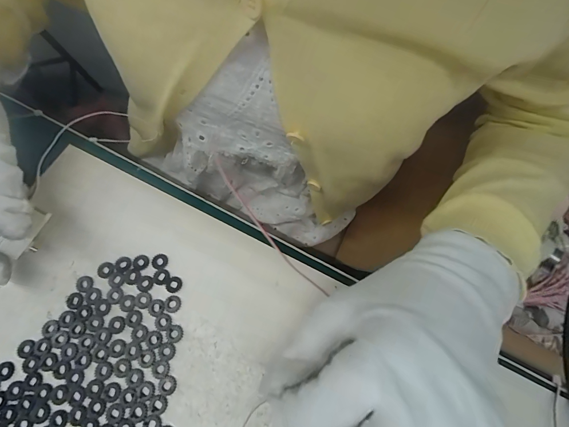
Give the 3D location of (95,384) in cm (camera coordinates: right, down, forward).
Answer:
(-11.2, 10.2, 19.6)

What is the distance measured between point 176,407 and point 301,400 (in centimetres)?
8.9

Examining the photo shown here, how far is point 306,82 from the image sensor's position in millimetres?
194

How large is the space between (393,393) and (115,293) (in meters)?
0.17

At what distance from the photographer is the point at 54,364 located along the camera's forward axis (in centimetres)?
20.0

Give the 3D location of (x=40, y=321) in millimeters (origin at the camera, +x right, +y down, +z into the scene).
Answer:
(-156, 69, 211)

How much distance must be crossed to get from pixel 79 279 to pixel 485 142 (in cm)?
32.6

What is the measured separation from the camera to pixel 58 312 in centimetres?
21.3

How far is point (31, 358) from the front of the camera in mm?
201

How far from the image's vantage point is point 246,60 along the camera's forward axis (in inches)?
7.74

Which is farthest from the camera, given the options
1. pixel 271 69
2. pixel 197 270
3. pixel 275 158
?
pixel 275 158

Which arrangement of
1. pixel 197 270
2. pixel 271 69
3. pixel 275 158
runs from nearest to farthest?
pixel 271 69 < pixel 197 270 < pixel 275 158

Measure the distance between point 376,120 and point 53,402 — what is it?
0.837ft

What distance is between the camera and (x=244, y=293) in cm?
21.4

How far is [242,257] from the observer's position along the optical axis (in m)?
0.22

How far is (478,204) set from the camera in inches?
8.20

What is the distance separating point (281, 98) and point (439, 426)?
18.6 cm

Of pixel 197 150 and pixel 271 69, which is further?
pixel 197 150

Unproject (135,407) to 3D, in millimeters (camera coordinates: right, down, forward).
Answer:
(-86, 113, 191)

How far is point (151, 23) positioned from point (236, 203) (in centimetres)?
20.0

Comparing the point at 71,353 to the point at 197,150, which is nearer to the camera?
the point at 71,353

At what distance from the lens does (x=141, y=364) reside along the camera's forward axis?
0.20 metres

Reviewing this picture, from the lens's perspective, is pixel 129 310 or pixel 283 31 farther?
pixel 129 310
